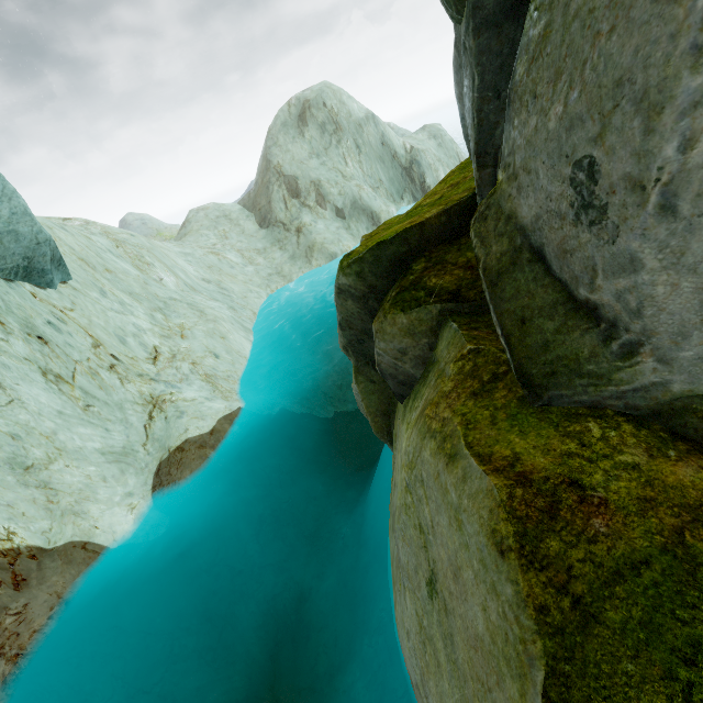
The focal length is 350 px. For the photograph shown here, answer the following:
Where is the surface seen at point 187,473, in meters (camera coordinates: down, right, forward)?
(4.68, -6.28, 13.44)

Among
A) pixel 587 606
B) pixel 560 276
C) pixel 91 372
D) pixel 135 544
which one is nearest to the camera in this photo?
pixel 587 606

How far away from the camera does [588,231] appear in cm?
251

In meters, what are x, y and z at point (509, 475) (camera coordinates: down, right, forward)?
(0.98, 1.25, 2.79)

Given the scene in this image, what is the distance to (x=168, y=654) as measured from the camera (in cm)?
1051

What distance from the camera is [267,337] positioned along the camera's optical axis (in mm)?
24266

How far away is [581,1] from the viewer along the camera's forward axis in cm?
223

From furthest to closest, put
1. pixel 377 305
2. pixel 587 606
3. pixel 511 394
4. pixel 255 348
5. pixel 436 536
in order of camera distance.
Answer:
pixel 255 348 → pixel 377 305 → pixel 436 536 → pixel 511 394 → pixel 587 606

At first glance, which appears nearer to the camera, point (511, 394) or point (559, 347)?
point (559, 347)

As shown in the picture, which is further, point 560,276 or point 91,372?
point 91,372

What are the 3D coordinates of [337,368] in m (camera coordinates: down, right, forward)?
(1.22, -0.98, 25.09)

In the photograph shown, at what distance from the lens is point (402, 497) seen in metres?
4.99

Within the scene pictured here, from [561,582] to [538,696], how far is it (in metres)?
0.67

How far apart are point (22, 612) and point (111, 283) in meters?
13.1

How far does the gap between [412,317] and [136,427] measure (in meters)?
13.4

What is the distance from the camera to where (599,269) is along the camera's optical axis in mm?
2543

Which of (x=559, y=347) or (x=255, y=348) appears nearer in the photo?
(x=559, y=347)

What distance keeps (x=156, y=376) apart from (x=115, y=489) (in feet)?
16.3

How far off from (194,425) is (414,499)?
40.7ft

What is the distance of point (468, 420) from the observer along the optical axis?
354 centimetres

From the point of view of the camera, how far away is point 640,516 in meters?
2.22

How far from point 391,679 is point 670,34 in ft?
36.6

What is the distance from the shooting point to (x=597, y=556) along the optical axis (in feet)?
7.32
